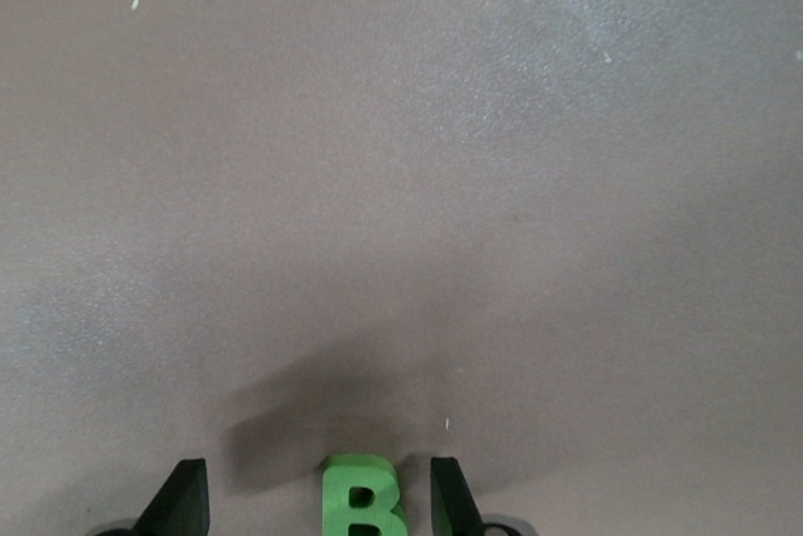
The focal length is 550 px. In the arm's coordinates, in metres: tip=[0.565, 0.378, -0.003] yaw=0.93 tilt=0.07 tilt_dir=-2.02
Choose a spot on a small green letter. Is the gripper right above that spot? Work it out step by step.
Small green letter: pixel (365, 526)
Where the gripper would land: (318, 477)
Gap right in the image ≈ 0.014 m
Gap up in the image ≈ -0.014 m
Image right, in the arm's axes = (cos(yaw), sin(yaw)) = (cos(0.93), sin(0.93)) = (0.598, 0.802)
Image up, in the arm's axes = (-sin(yaw), cos(yaw)) = (-0.802, 0.598)
Move = gap right · image right + gap up · image up = 0.014 · (0.598, 0.802) + (-0.014) · (-0.802, 0.598) = (0.020, 0.003) m
New position = tip + move = (0.565, 0.378) + (0.020, 0.003) = (0.585, 0.381) m
Distance to move = √(0.020² + 0.003²) = 0.02022 m
Lined up (within 0.02 m)? 0.02022 ≥ 0.02, so no
